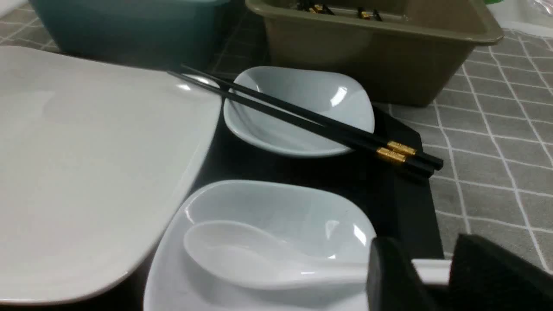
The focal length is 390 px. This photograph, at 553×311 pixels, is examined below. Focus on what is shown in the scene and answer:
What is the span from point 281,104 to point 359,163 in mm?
85

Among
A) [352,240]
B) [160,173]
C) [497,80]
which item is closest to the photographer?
[352,240]

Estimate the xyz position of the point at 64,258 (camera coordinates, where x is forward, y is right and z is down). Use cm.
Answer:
(24.3, -13.6, 5.9)

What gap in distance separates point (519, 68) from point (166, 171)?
1.530ft

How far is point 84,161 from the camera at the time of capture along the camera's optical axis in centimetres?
30.5

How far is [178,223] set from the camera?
9.85 inches

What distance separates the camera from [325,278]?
22.5 cm

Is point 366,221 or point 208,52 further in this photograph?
point 208,52

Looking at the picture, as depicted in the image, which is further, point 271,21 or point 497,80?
point 497,80

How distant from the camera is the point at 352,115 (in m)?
0.356

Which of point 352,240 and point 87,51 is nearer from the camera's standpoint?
point 352,240

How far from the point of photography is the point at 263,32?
0.518 m

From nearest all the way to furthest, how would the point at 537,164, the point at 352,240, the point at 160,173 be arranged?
the point at 352,240 → the point at 160,173 → the point at 537,164

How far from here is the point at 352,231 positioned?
25.3 cm

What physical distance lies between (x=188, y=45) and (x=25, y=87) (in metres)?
0.153

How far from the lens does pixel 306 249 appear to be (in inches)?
10.15

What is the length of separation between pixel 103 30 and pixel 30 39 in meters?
0.122

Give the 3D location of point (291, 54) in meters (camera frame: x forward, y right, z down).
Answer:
(0.373, 0.007, -0.103)

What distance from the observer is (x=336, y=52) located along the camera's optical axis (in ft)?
1.183

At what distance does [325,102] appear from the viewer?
0.380 metres

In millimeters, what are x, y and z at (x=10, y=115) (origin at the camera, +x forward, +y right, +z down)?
(334, -233, -40)

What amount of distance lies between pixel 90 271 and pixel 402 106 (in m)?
0.327

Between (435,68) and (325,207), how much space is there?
7.65 inches
